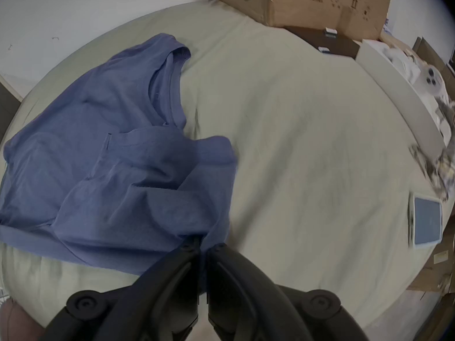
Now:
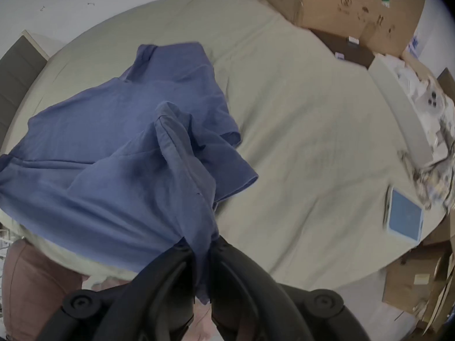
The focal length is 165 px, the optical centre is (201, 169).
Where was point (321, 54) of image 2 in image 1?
[304, 52]
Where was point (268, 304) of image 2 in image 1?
on the gripper
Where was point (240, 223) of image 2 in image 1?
hidden
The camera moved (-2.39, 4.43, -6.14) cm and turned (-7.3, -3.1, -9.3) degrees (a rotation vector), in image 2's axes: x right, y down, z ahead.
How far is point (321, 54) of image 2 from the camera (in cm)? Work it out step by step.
In image 1: (304, 52)
Lens distortion: too large to triangulate
Depth by eye ≈ 25.2 cm
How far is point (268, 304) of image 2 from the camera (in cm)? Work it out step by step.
In image 1: it moves with the camera, so can't triangulate
Depth by eye ≈ 4.3 cm
